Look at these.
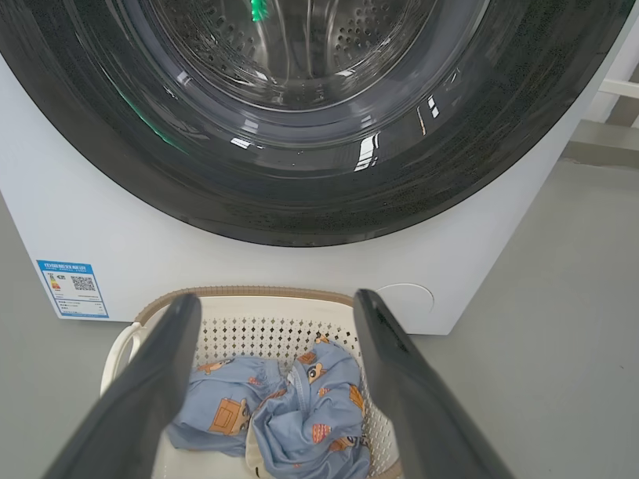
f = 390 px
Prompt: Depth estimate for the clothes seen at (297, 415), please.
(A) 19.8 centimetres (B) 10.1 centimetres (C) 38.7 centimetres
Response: (C)

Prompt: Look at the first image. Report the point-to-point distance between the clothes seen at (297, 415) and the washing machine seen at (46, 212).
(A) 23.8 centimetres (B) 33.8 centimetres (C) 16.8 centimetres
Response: (B)

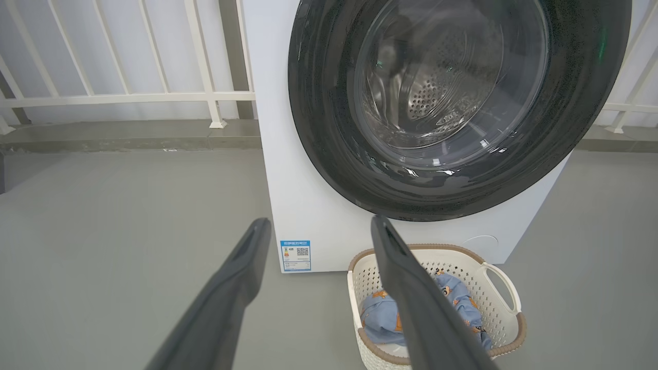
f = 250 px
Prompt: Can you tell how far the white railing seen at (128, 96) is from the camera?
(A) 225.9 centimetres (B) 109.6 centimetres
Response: (B)

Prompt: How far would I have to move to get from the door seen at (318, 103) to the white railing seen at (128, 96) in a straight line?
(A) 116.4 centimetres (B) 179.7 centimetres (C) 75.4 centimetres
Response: (A)

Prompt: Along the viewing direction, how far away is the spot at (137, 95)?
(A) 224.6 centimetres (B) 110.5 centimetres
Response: (B)

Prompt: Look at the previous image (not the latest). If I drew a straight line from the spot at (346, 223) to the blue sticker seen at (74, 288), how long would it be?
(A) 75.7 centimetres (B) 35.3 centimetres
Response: (B)

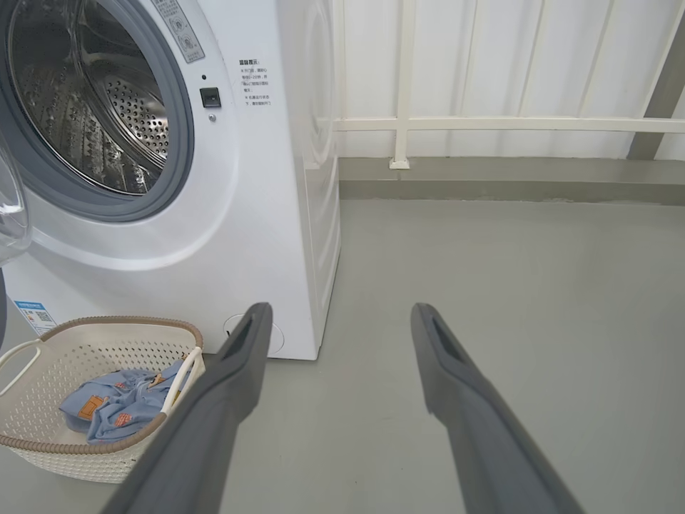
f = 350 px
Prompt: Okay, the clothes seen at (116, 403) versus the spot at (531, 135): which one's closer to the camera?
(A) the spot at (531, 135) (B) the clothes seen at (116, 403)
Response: (B)

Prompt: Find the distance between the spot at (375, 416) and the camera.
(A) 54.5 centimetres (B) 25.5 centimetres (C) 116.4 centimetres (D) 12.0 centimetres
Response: (A)

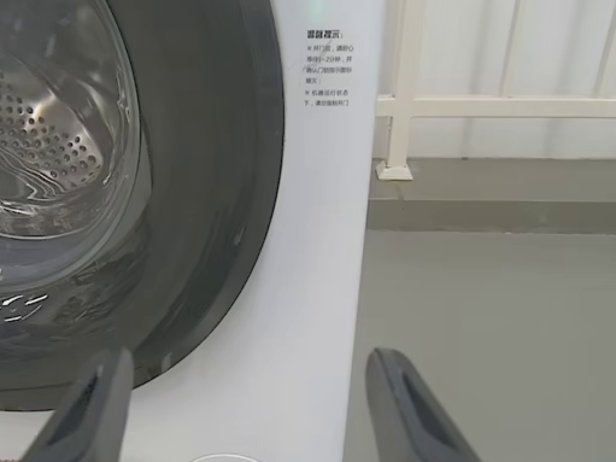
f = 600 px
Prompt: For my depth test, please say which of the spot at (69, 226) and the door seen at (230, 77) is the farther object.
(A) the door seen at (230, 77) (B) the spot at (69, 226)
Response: (B)

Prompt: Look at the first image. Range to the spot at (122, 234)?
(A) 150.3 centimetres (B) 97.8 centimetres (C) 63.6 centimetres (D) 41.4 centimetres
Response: (D)

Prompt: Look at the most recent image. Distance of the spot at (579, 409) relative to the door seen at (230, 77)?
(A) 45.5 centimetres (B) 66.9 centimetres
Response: (B)

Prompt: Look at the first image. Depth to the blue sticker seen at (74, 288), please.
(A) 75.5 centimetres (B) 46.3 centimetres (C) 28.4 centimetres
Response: (B)

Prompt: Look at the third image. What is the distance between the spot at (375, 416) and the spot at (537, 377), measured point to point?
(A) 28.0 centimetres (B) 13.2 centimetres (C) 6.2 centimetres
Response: (A)

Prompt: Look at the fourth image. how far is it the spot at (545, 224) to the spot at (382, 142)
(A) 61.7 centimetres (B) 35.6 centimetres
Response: (B)

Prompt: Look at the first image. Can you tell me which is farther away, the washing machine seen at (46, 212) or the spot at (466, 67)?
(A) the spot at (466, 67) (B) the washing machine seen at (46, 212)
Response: (B)

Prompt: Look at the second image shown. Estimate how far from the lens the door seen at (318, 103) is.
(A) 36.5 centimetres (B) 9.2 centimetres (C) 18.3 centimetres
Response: (A)

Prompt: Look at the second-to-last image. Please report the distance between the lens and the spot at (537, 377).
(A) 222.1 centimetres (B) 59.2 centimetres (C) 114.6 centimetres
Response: (B)

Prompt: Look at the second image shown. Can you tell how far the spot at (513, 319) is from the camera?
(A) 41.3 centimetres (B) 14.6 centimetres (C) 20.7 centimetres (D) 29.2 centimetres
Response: (A)

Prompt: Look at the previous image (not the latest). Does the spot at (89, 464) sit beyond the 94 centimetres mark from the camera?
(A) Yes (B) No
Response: (B)

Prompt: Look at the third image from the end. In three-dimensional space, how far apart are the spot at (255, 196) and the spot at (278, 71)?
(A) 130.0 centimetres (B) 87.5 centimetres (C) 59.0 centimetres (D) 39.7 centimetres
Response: (C)

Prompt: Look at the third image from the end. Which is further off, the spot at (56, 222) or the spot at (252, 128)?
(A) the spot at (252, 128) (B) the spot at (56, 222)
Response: (A)

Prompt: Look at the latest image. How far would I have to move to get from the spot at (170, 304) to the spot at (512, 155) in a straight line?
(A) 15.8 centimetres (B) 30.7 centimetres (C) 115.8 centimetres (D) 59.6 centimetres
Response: (C)

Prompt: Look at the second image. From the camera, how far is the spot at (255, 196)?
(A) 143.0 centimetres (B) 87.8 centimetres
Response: (B)

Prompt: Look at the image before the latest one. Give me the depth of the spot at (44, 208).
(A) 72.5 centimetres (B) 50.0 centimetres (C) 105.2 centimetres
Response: (B)

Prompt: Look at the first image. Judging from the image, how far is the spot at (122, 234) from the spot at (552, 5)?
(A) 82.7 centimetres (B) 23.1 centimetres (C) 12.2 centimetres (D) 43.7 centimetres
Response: (D)

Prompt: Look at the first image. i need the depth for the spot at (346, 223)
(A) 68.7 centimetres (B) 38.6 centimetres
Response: (B)

